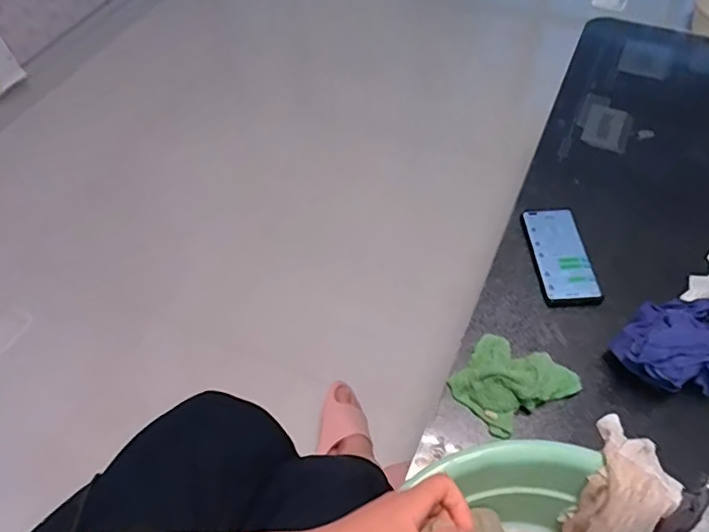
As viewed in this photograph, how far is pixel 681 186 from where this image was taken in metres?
0.841

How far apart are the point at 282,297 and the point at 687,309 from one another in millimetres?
1524

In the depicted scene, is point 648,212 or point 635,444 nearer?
point 635,444

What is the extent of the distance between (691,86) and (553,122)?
313 mm

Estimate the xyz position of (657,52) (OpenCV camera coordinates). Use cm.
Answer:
(61.2, -43.0, 108.0)

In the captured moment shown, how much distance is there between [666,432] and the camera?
0.630 m

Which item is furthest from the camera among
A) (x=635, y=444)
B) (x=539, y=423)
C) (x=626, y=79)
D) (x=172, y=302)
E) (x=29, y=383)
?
(x=172, y=302)

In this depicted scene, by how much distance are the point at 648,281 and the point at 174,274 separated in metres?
1.586

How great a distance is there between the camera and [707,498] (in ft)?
1.468

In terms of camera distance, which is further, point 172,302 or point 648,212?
point 172,302

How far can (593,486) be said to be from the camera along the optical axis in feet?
1.550

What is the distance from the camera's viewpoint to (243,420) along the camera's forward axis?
0.636 m

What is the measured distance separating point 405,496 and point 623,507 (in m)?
0.204

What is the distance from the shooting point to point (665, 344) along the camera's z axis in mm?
598

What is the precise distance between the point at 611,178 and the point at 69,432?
5.637 ft

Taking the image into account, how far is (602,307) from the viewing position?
71.2 cm

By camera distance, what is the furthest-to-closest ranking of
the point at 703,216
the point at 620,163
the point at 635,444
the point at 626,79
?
the point at 626,79
the point at 620,163
the point at 703,216
the point at 635,444

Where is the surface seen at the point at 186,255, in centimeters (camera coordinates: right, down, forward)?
(-61.5, -3.9, 195.4)

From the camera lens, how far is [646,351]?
0.603 m

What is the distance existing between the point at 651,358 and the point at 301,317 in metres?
1.589

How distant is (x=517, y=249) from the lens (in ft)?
2.559

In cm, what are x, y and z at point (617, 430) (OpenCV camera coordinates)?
(24.5, 15.3, 49.8)
